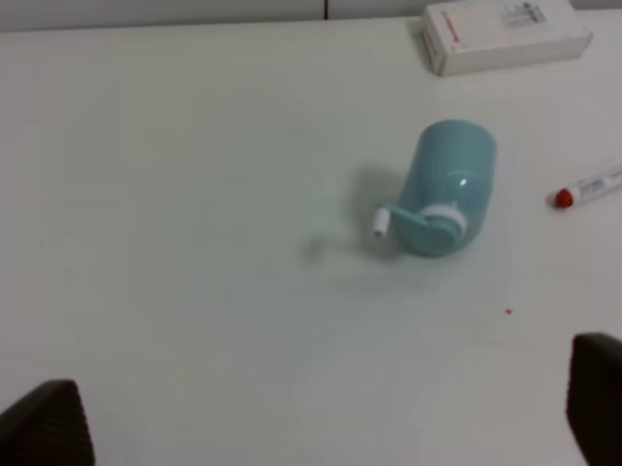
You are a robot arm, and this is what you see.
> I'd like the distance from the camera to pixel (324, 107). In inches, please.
22.4 in, roughly.
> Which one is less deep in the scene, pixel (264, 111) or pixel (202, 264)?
Pixel (202, 264), by the look of it.
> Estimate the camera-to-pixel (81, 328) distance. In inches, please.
Roughly 16.7 in from the viewpoint.
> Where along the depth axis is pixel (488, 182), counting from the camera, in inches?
Looks like 16.9 in.
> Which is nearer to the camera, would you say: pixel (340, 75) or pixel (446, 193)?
Pixel (446, 193) is the nearer one.
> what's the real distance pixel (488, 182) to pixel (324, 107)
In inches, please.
roughly 7.9 in
